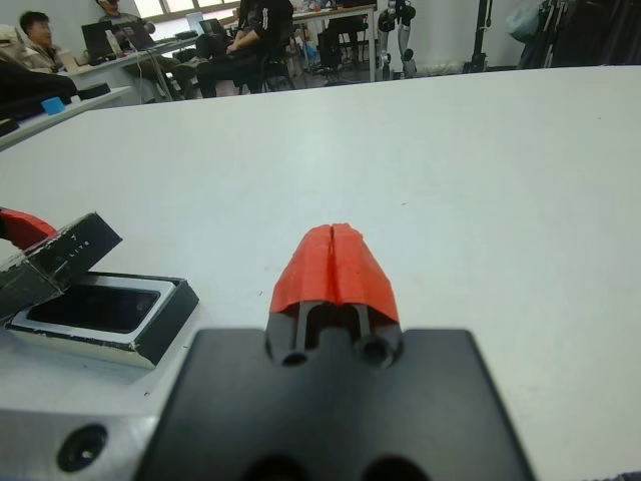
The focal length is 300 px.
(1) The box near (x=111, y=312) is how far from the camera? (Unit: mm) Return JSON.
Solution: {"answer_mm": 171}
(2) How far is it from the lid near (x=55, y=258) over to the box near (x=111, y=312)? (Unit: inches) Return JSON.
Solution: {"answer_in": 1.6}
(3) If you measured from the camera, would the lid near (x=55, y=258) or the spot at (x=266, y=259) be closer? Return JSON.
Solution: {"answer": "lid near (x=55, y=258)"}
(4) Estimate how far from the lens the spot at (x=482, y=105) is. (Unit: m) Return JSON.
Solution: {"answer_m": 0.397}
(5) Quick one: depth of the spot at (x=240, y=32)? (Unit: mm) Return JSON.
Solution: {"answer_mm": 2335}
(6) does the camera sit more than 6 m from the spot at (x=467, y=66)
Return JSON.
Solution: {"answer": false}
